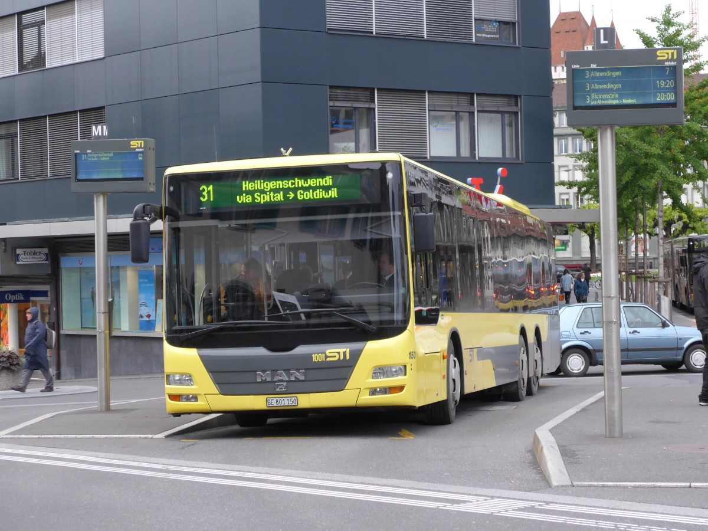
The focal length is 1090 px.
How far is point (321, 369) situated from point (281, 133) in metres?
16.5

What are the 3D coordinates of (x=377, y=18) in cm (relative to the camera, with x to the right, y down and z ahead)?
(60, -634, 2794)

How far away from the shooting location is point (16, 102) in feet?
105

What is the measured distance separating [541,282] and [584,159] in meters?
17.4

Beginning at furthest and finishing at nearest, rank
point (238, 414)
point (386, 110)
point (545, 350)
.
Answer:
point (386, 110) > point (545, 350) > point (238, 414)

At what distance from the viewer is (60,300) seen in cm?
3212

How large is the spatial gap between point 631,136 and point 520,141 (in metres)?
5.29

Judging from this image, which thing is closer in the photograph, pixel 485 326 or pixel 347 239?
pixel 347 239

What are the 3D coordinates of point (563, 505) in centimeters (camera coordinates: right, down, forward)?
(137, 156, 710)

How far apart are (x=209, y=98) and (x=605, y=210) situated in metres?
18.7

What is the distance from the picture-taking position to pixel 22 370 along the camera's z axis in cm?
2448

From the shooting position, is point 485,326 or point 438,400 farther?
point 485,326

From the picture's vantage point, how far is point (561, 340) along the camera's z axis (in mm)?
22969

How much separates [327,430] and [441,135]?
58.9 ft

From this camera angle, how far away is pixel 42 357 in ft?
75.1

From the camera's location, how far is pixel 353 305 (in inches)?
421

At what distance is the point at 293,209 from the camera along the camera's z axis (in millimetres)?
10891

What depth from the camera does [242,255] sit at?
10.9 m

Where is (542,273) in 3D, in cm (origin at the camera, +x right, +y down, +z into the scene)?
(341, 14, 1969)

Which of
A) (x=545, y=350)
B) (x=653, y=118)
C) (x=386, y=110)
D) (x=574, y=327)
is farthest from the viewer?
(x=386, y=110)

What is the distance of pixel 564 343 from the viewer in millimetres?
22922

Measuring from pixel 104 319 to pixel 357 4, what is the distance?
15178 mm

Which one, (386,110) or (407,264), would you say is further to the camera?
(386,110)
